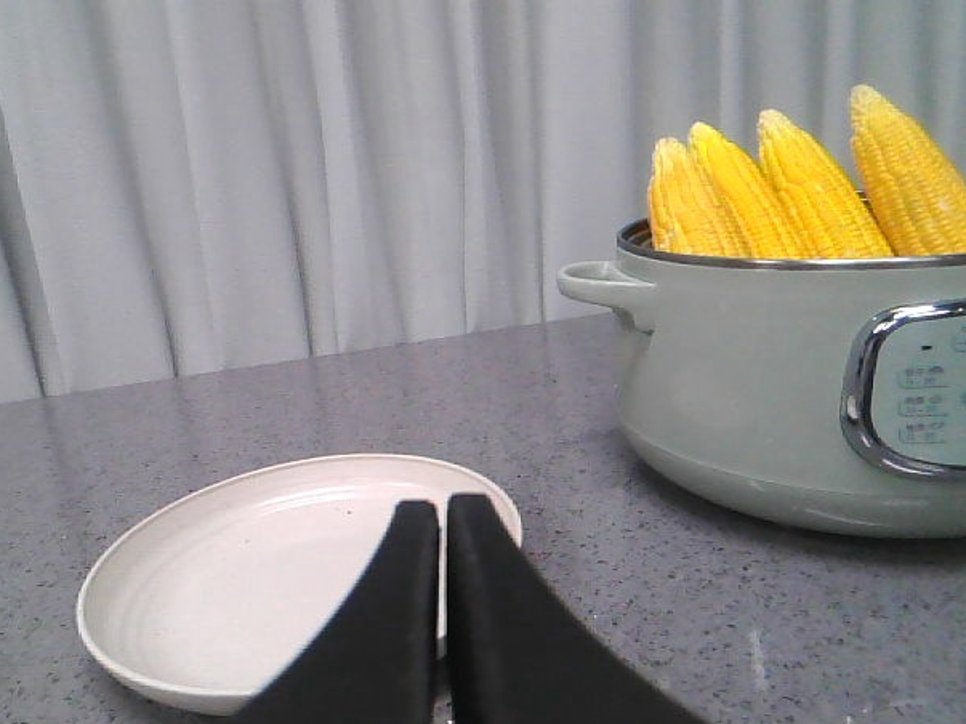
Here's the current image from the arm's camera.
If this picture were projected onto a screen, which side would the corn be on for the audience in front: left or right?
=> Right
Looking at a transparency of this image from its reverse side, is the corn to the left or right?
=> Left
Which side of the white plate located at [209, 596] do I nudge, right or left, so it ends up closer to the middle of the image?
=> Left
